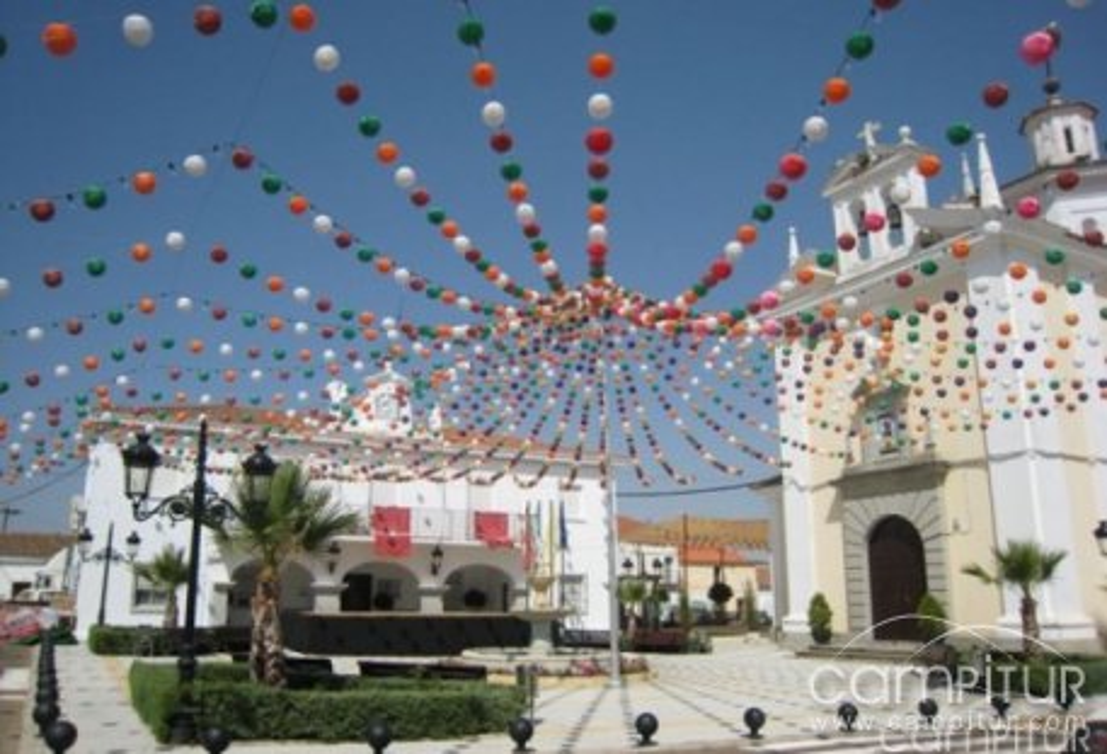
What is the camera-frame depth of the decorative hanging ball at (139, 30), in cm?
595.9
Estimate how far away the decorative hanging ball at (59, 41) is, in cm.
582.8
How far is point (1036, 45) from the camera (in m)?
5.883
